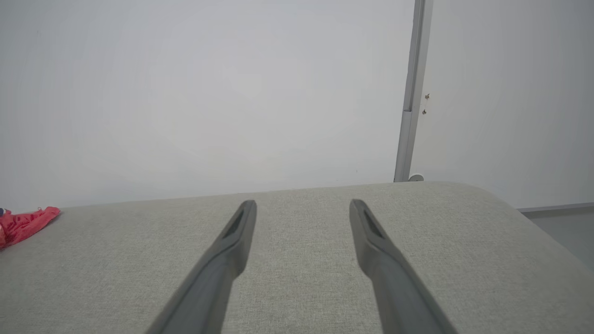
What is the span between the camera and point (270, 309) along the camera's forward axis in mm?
222

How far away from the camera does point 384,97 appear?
519 mm

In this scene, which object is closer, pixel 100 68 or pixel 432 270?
pixel 432 270

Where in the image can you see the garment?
[23,224]

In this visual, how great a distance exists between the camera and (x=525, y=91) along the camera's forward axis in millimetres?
554

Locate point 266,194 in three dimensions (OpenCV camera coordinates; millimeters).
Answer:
(-53, 51, 416)

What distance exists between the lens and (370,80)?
50.2 cm

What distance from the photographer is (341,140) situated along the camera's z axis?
562 millimetres

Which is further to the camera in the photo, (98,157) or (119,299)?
(98,157)

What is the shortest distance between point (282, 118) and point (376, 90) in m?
0.220

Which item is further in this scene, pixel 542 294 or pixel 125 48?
pixel 125 48

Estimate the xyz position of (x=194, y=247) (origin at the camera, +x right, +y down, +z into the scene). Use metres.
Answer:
(-0.134, 0.108, 0.305)

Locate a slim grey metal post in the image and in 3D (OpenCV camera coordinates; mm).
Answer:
[410, 116], at (291, -127, 577)

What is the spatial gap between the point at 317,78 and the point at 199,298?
0.496m

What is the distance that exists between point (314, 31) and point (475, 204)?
427 mm

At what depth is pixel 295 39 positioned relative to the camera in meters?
0.463

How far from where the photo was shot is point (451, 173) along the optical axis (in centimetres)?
65.7

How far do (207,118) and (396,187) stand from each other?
0.429 metres

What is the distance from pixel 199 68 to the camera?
479 mm
